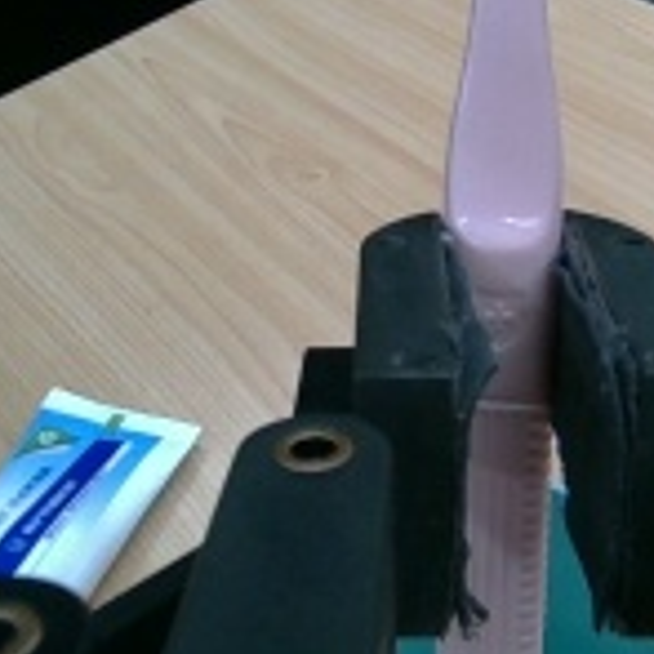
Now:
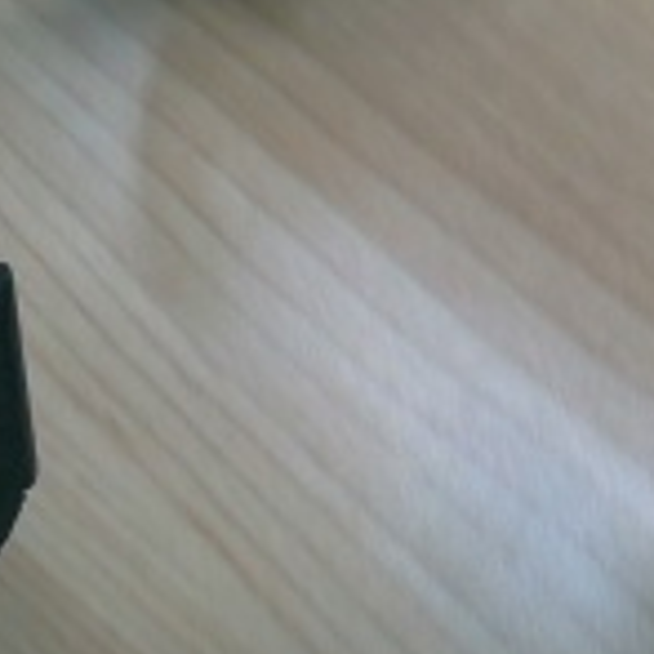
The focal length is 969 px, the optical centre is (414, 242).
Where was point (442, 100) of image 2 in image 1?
out of view
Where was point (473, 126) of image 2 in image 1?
out of view
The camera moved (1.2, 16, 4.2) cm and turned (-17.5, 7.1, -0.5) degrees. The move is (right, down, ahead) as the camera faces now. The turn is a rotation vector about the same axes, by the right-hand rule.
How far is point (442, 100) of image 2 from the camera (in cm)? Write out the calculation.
Same point in image 1: out of view, so can't triangulate
Depth ≈ 18.7 cm
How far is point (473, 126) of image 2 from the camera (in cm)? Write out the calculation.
Same point in image 1: out of view, so can't triangulate
Depth ≈ 18.5 cm
